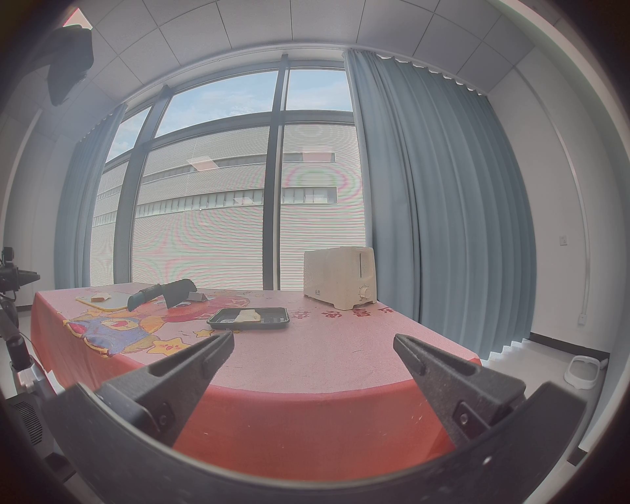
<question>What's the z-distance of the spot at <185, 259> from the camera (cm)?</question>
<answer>Depth: 107.7 centimetres.</answer>
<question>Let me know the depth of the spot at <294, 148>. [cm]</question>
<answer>110.3 centimetres, roughly.</answer>
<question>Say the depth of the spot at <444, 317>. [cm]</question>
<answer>The camera is 89.3 centimetres from the spot at <444, 317>.</answer>
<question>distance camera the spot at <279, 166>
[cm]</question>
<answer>The depth is 106.9 centimetres.</answer>
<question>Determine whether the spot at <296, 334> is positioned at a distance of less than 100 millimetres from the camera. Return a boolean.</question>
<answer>false</answer>
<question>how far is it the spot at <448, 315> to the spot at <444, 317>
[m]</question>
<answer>Close to 0.044 metres.</answer>
